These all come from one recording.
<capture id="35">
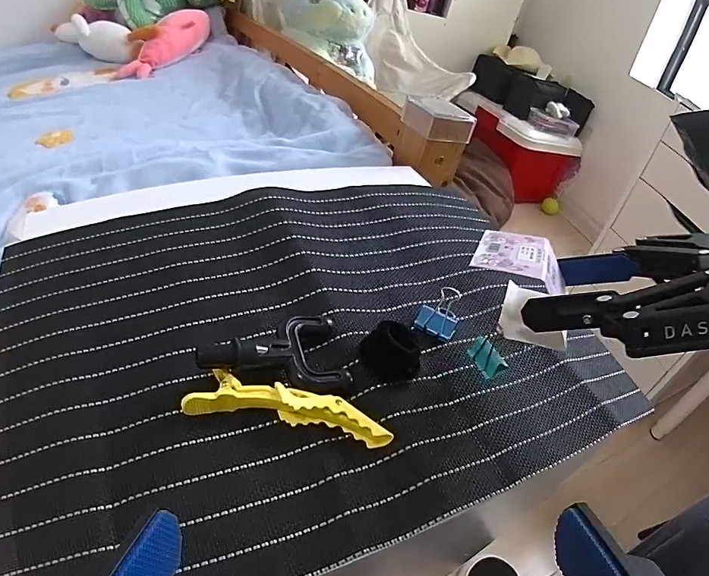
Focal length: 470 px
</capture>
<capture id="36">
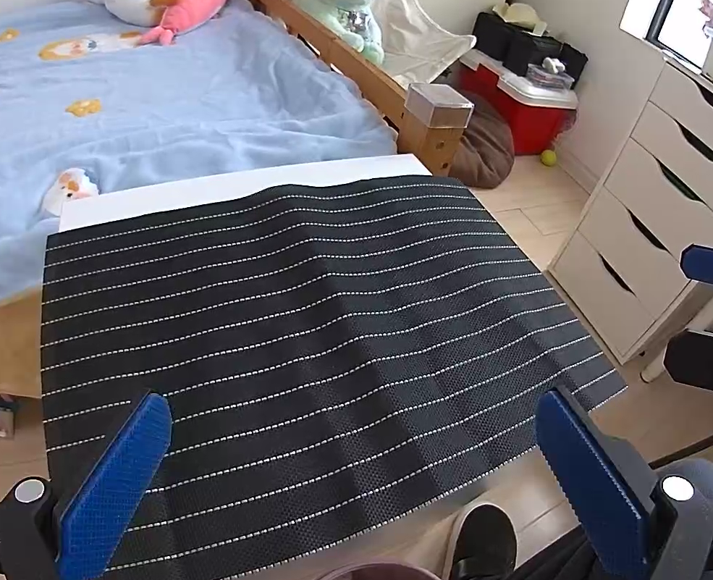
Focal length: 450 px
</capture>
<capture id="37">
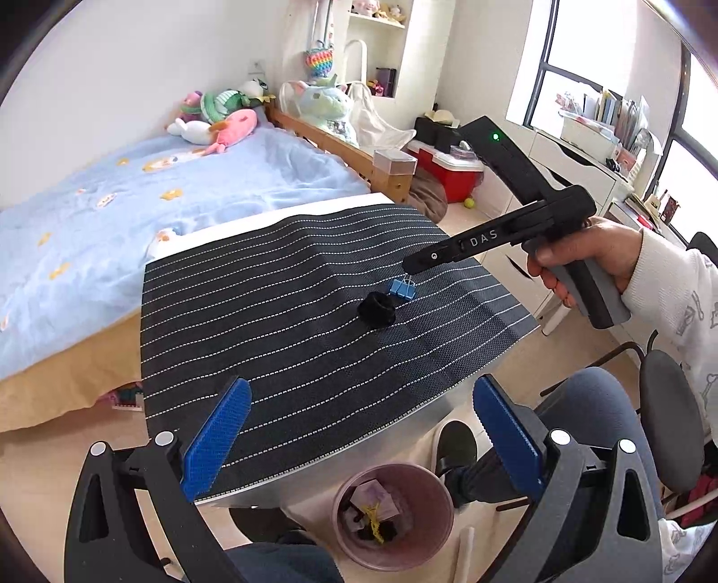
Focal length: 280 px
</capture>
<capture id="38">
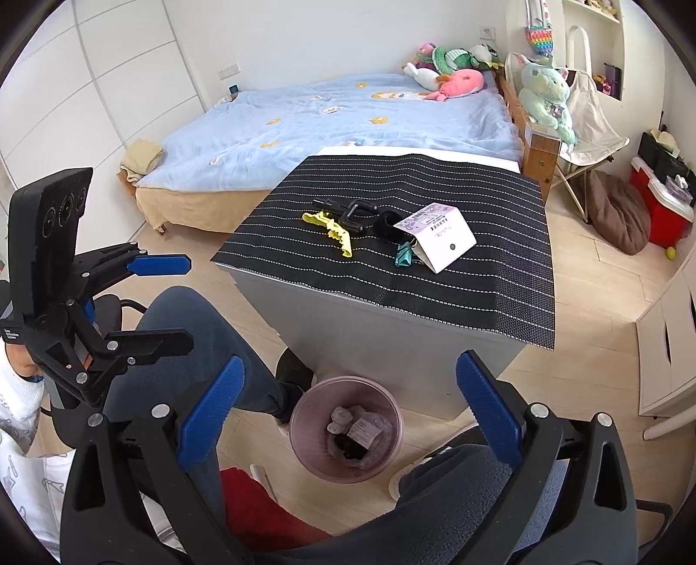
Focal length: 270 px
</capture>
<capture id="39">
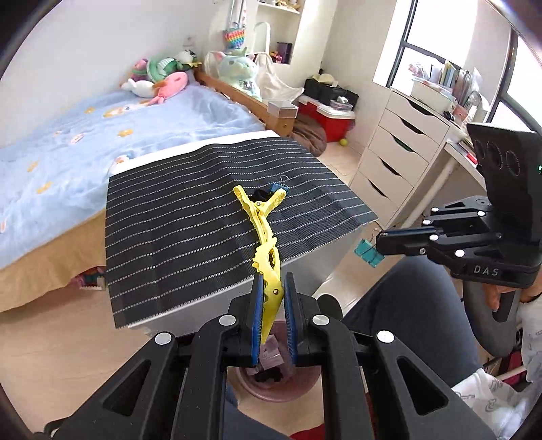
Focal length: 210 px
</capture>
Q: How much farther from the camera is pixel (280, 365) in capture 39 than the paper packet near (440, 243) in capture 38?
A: 27.4 centimeters
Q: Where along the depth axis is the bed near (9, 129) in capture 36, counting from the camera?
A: about 53.2 centimeters
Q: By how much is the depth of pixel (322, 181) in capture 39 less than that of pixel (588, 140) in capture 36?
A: 111.4 centimeters
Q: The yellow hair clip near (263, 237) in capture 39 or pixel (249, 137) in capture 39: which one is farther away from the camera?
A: pixel (249, 137) in capture 39
